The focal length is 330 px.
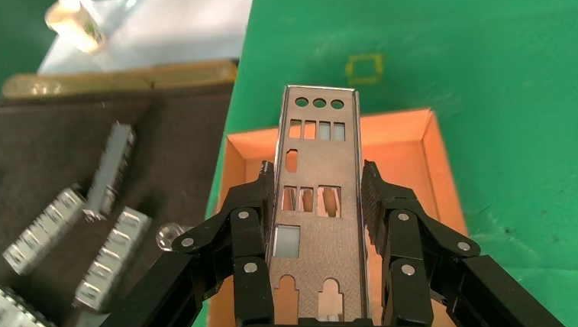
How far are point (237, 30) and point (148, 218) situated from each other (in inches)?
15.83

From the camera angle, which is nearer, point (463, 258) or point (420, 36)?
point (463, 258)

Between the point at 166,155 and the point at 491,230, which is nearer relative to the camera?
the point at 491,230

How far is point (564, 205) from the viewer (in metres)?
0.256

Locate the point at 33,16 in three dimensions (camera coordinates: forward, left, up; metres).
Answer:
(0.794, 0.590, 0.339)

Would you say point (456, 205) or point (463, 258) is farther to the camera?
point (456, 205)

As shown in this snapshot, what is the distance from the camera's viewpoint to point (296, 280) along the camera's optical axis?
141mm

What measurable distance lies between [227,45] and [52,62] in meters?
0.420

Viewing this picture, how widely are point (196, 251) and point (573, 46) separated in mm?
407

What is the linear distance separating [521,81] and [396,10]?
0.541 ft

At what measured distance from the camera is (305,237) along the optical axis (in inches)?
6.07

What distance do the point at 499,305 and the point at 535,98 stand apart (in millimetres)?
300

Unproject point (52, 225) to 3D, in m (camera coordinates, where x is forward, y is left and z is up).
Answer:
(0.449, 0.314, -0.082)

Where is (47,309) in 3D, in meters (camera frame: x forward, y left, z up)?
(0.414, 0.296, -0.179)

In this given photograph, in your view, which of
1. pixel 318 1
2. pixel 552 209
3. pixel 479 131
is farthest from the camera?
pixel 318 1

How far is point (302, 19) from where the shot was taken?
0.431 meters

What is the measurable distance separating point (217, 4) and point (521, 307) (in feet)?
2.465

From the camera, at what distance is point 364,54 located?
0.380 metres

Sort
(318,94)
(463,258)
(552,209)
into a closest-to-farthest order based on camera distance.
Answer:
(463,258), (318,94), (552,209)

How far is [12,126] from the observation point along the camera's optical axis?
596mm

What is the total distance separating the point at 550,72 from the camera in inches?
12.30

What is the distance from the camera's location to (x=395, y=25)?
0.388 meters

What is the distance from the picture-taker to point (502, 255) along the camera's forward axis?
0.817ft
